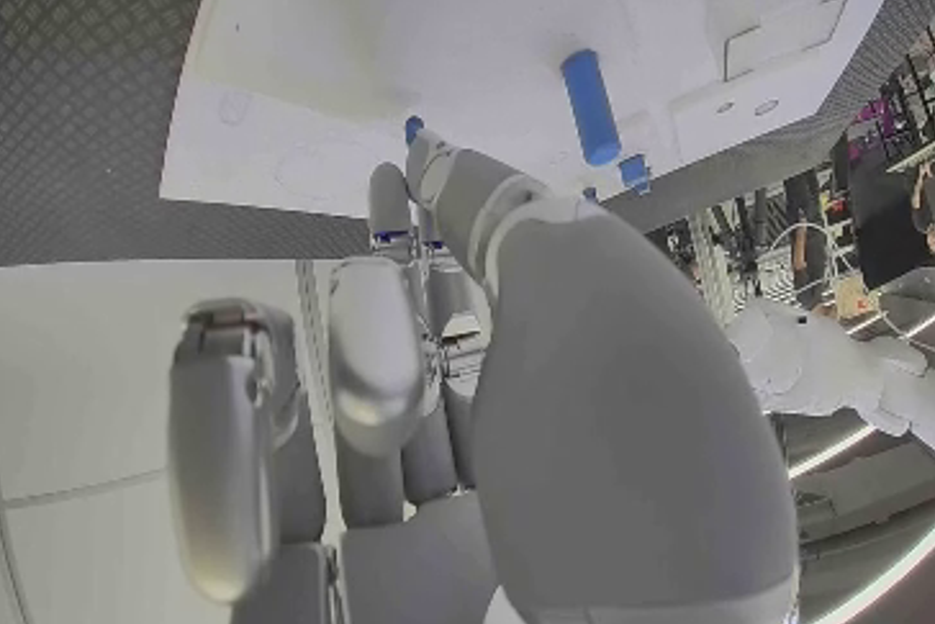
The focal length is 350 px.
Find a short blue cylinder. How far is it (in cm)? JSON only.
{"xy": [592, 109], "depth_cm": 13.2}
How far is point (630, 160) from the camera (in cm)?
27.1
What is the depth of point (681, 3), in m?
0.127
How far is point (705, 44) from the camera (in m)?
0.155
